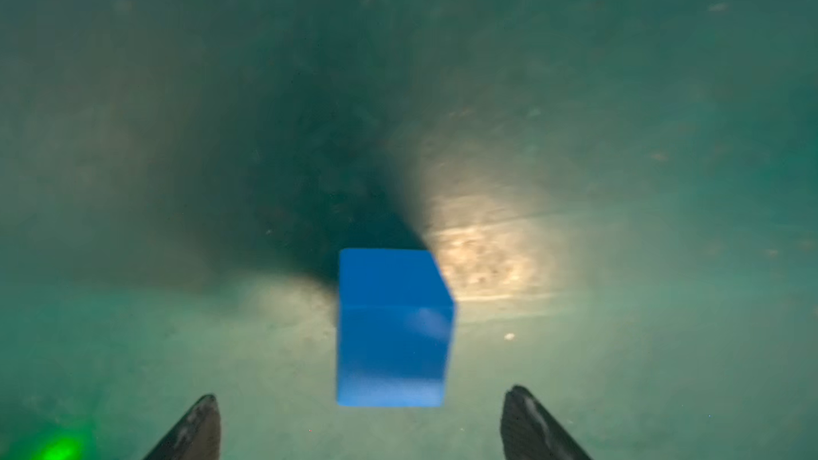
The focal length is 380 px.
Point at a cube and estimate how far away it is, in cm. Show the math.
Position in the image: (391, 326)
Edges: (338, 327), (454, 329)
Size in pixels = √((454 - 338)² + (329 - 327)²) = 116 px
Actual size ≈ 2.9 cm
Depth = focal length × actual size / size in pixels = 380 × 2.9 / 116 = 9.5 cm
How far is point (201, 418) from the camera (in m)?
0.08
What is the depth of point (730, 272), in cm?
13.5
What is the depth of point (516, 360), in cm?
14.1
